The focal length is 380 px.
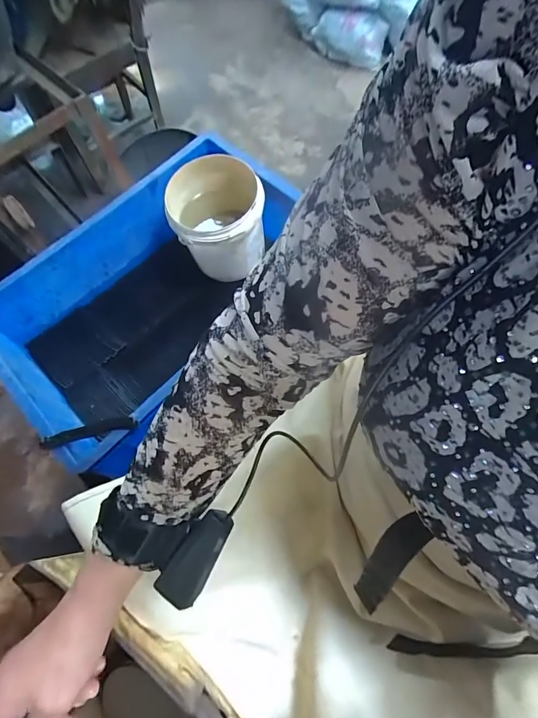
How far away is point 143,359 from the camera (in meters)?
0.695

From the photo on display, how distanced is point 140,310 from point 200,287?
12.3cm

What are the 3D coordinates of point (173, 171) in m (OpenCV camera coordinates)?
(-0.166, -0.325, 0.669)

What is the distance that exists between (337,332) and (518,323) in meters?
0.086

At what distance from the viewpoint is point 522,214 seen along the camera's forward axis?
0.151 metres

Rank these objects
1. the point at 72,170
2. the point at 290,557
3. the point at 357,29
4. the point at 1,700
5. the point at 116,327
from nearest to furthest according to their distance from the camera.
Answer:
the point at 1,700, the point at 290,557, the point at 116,327, the point at 72,170, the point at 357,29

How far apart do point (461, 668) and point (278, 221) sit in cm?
69.2

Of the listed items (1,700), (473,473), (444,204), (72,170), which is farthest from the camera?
(72,170)

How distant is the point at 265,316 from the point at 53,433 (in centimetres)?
40.9

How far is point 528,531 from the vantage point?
0.173 m

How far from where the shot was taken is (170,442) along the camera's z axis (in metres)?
0.265

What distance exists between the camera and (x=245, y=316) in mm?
233

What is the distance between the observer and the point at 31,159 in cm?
149.7

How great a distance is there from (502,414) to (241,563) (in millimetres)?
317

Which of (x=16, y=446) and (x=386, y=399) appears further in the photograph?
(x=16, y=446)

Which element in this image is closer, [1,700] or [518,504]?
[518,504]

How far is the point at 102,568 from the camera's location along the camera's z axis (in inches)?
11.55

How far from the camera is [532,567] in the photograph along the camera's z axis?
175 millimetres

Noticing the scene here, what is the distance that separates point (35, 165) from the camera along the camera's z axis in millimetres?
1538

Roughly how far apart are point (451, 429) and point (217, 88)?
8.121 feet

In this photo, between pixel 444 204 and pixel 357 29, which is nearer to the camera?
pixel 444 204

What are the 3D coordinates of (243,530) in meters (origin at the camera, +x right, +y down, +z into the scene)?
(-0.025, 0.172, 0.373)

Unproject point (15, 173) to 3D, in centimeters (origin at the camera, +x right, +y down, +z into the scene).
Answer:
(-100.3, -73.1, 152.5)
